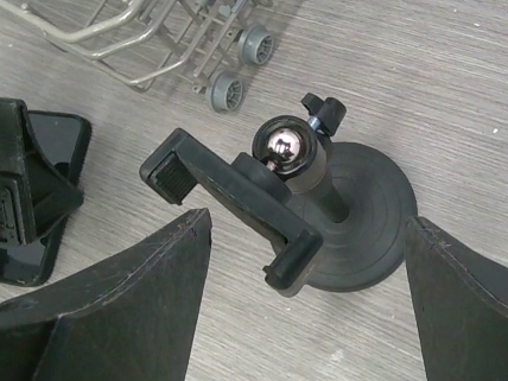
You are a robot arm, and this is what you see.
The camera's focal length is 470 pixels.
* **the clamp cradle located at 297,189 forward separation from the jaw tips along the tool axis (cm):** 4
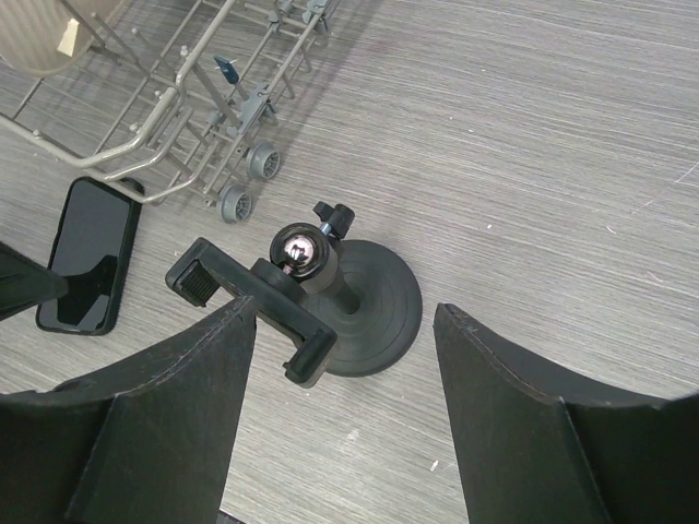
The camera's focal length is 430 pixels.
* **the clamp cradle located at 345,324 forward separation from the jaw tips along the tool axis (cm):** 10
